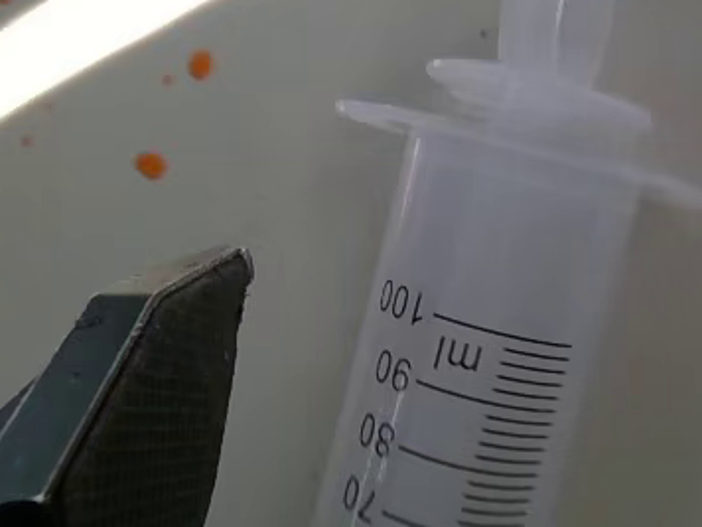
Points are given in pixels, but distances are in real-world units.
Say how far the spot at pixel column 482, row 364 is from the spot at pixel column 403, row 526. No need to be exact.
3 centimeters
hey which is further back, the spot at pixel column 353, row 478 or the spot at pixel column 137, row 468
the spot at pixel column 353, row 478
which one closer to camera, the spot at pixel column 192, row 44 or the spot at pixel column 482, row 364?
the spot at pixel column 482, row 364
